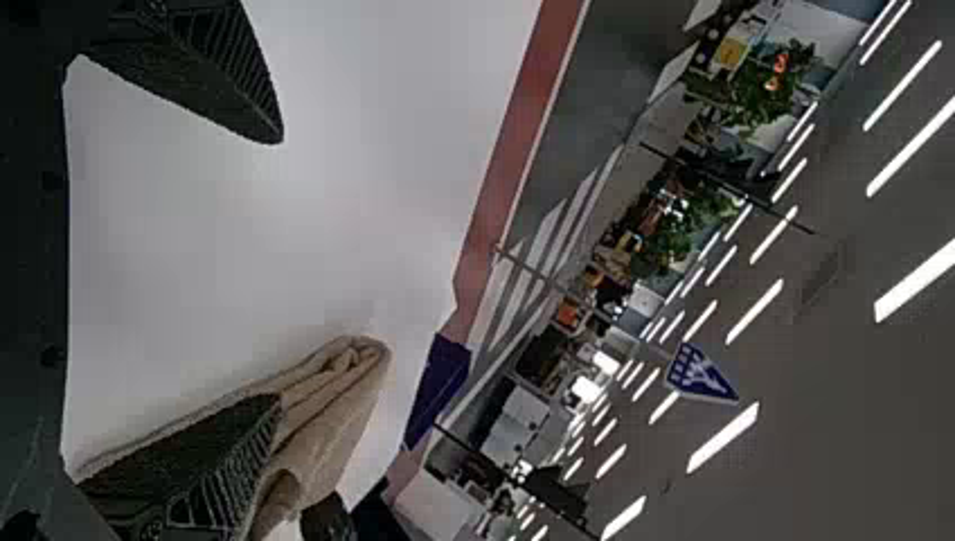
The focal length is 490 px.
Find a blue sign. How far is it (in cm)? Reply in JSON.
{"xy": [694, 377], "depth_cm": 327.9}
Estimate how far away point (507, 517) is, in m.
7.202
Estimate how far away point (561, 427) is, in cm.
865.6
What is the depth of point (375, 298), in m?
0.489
